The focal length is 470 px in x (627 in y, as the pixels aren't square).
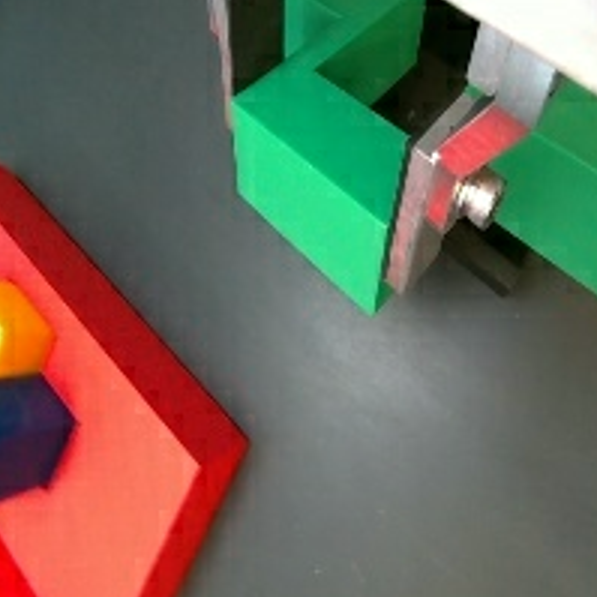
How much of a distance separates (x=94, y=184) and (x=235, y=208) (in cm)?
10.4

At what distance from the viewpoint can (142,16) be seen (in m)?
0.29

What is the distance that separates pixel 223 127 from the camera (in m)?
0.27

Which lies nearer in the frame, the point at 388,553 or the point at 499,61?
the point at 499,61

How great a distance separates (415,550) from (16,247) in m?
0.24

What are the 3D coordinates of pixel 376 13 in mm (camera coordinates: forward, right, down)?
(184, 31, -85)

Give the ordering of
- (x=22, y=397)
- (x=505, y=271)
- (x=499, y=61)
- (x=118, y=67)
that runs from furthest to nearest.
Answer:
1. (x=118, y=67)
2. (x=22, y=397)
3. (x=505, y=271)
4. (x=499, y=61)

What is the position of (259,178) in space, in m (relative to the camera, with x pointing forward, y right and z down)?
(0.163, -0.014, -0.032)

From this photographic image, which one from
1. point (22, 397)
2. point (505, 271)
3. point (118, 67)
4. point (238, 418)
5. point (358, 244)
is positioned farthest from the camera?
point (118, 67)

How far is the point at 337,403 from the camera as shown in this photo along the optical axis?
243 mm

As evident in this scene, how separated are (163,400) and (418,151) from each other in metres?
0.17

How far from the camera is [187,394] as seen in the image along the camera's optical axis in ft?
0.82

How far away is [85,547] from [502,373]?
207 millimetres

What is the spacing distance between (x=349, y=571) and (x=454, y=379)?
3.51 inches

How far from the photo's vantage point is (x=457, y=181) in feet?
0.36

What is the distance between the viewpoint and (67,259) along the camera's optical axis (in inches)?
10.87

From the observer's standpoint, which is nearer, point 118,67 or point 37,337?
point 37,337

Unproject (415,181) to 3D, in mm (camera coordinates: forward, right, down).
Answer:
(113, 28, -21)

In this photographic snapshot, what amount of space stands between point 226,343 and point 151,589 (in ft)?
0.32

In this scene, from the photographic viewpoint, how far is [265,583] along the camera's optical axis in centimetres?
25.3

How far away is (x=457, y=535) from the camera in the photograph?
0.22m

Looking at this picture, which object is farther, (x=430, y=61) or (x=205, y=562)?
(x=205, y=562)

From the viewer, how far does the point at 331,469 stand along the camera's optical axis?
0.797ft
